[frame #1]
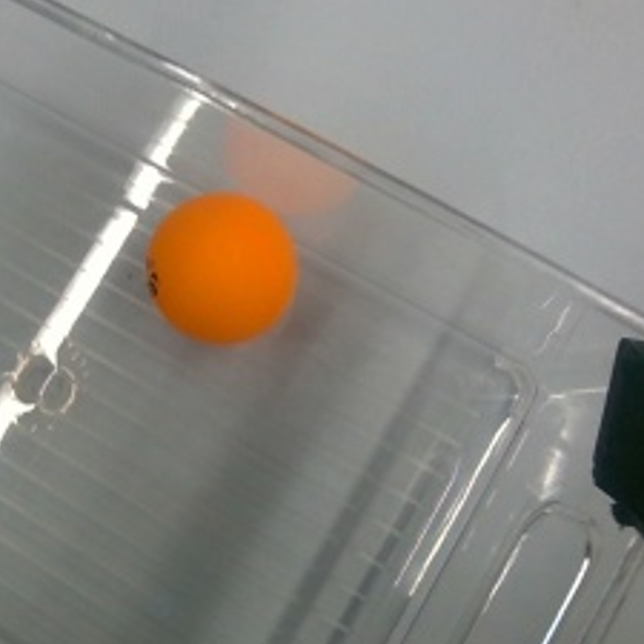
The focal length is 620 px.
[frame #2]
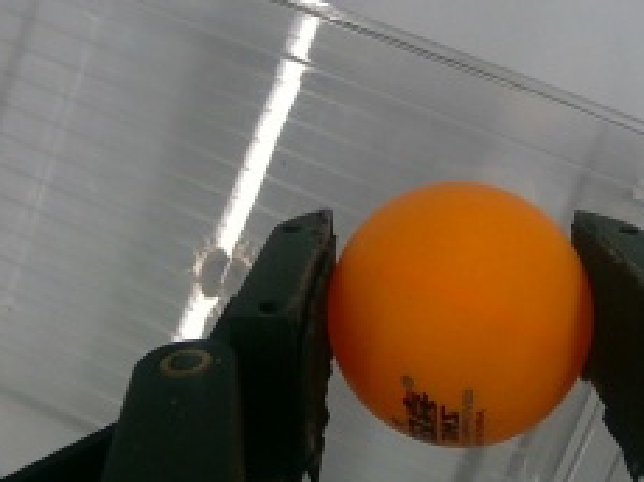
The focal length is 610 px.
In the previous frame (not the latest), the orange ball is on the left.
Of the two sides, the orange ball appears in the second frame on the right.
